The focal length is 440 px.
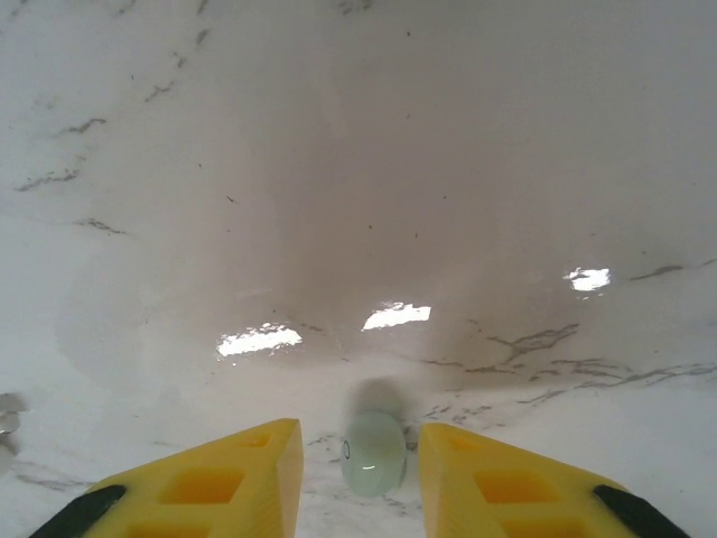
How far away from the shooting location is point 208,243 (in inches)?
3.71

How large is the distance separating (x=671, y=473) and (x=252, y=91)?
5.01 inches

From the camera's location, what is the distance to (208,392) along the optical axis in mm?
115

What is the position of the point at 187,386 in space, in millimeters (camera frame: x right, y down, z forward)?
(-46, 31, 115)

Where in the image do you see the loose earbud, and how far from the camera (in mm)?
(373, 451), 101 mm

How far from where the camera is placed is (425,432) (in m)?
0.09

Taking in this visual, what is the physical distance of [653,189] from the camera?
0.249 ft

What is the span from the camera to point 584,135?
0.241 feet

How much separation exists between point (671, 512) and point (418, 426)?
0.07 meters

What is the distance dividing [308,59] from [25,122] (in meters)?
0.06

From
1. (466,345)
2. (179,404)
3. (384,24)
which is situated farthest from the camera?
(179,404)

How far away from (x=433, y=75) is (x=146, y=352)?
0.09 metres

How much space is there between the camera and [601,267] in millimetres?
84

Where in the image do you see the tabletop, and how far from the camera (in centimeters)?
[359, 168], 8.2 centimeters

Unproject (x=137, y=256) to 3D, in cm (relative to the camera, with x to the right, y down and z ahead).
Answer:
(-5.0, -0.3, 9.8)

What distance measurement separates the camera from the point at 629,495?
0.200 feet

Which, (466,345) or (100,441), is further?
(100,441)

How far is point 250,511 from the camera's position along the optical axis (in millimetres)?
57

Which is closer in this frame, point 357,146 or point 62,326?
point 357,146
